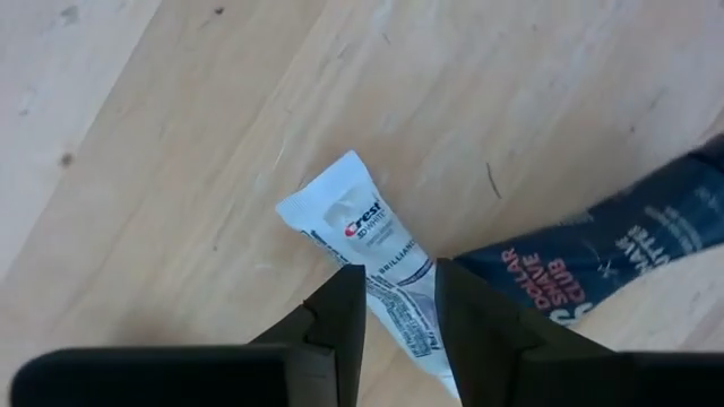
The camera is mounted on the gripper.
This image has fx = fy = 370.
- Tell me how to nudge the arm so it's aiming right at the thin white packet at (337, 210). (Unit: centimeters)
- 1.9 centimetres to the left, 1.2 centimetres up
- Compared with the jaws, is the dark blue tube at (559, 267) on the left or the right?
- Right
